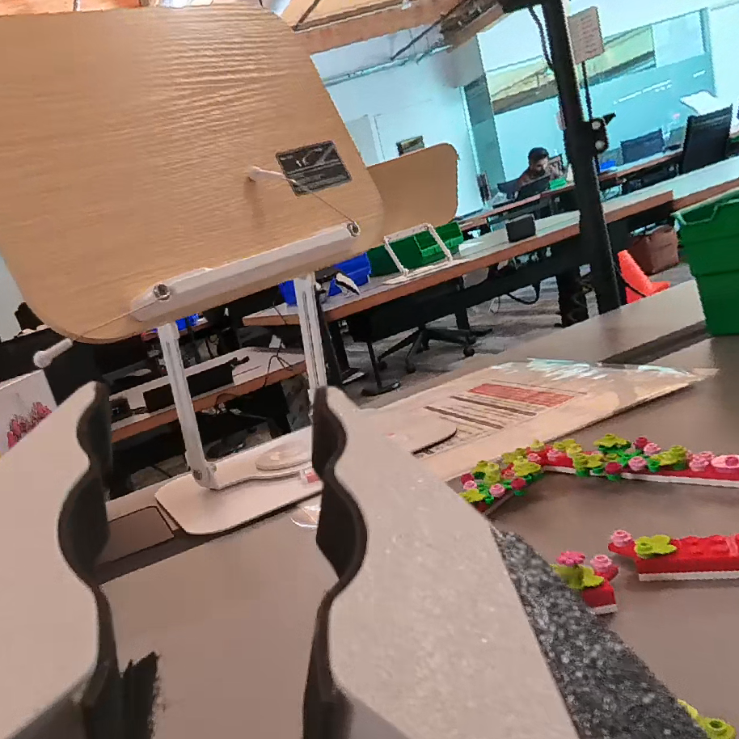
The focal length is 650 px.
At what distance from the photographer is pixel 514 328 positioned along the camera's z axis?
479.2 centimetres

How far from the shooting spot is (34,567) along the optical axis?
0.075 metres

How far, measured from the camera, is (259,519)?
44.0 cm

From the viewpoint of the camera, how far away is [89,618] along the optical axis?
0.069 m

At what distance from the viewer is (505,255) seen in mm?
2075

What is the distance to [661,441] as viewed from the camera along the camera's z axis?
1.400 ft

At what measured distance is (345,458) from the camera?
0.109 meters

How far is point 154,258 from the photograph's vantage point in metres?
0.448

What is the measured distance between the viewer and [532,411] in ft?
1.741
